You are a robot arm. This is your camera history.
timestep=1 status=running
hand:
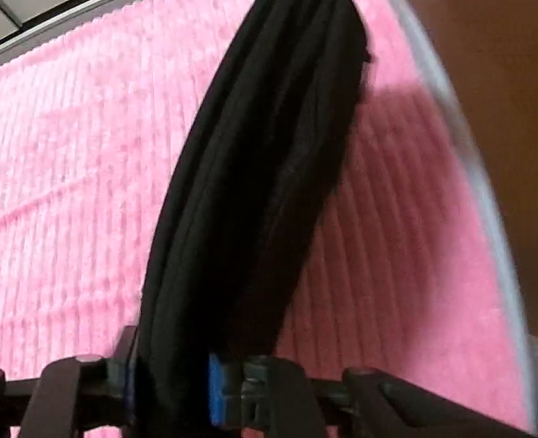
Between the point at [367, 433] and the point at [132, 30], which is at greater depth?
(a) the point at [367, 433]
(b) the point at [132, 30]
b
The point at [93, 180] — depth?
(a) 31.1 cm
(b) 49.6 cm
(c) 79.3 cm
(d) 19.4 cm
b
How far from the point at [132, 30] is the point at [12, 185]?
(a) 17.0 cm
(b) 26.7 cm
b
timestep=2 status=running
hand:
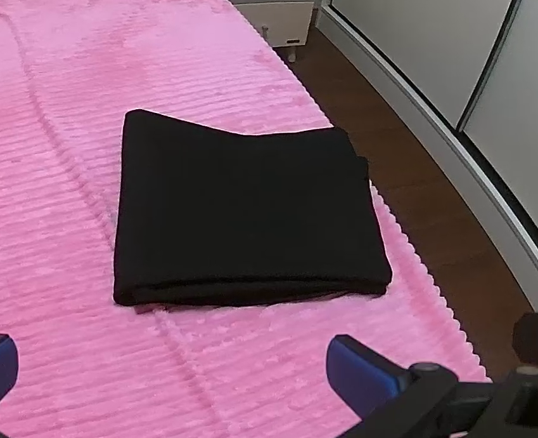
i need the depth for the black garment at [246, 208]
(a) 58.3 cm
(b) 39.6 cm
a
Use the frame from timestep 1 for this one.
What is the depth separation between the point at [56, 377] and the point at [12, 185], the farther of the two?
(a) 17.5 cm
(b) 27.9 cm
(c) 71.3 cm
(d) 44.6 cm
d
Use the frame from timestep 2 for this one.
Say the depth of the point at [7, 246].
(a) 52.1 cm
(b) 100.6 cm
a
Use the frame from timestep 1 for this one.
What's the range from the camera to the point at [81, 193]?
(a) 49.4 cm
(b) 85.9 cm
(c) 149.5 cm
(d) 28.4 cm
a
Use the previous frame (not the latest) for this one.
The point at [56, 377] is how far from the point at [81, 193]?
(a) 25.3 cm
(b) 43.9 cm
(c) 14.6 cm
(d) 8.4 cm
b
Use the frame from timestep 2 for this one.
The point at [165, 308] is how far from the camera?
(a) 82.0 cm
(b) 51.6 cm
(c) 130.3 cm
b
